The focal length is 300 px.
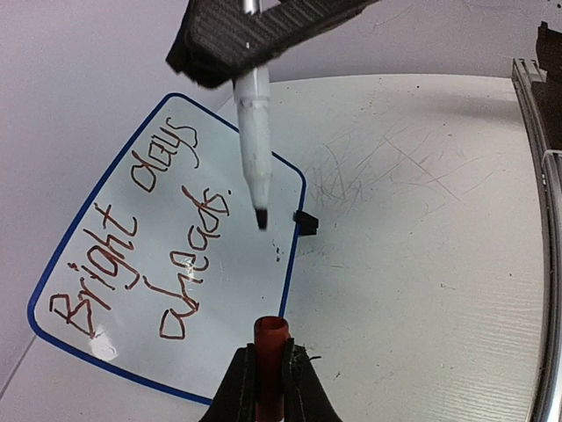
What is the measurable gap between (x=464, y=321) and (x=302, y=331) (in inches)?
6.40

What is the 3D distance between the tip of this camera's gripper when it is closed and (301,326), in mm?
213

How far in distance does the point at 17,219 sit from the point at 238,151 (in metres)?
0.458

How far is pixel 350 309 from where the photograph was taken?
0.936 feet

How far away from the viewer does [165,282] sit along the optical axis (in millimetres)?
225

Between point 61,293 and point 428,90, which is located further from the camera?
point 428,90

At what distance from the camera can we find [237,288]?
0.264 metres

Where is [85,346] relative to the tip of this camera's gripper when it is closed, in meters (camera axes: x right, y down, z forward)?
(-0.133, 0.048, 0.073)

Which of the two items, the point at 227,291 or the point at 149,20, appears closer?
the point at 227,291

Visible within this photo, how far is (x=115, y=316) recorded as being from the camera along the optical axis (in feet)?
0.623

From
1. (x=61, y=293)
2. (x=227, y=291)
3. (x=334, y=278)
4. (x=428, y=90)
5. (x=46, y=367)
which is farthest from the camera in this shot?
(x=428, y=90)

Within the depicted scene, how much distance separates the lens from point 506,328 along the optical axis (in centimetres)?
20.4

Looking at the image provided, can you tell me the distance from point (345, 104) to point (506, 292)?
454 millimetres

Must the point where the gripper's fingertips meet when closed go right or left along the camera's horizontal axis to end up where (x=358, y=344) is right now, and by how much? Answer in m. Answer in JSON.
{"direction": "right", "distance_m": 0.081}

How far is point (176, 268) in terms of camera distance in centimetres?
23.7

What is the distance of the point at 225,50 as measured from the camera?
2.62 inches

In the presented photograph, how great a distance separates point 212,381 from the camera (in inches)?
8.16

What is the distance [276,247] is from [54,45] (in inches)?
22.45

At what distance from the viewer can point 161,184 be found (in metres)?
0.261

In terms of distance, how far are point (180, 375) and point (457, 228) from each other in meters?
0.316

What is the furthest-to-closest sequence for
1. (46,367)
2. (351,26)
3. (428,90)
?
1. (351,26)
2. (428,90)
3. (46,367)

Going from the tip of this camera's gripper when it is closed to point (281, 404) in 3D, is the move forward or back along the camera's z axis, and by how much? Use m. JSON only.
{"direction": "back", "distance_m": 0.034}

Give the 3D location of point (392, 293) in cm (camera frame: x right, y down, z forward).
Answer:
(12.2, 8.9, 28.0)

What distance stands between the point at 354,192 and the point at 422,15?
0.427m

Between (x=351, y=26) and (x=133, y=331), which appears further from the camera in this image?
(x=351, y=26)

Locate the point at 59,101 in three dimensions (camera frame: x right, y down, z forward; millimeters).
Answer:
(-421, -204, 459)

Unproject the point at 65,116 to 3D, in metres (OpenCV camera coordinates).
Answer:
(-0.414, -0.177, 0.477)
